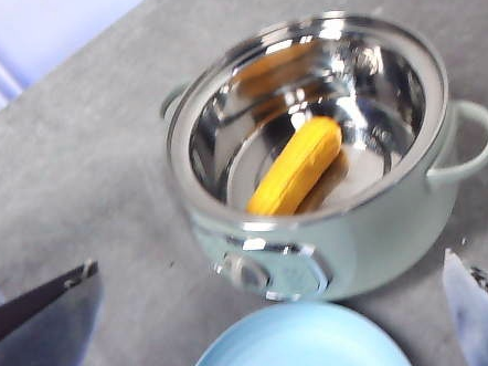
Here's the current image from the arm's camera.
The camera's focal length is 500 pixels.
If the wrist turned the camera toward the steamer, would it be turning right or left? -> right
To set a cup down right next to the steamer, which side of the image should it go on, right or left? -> right
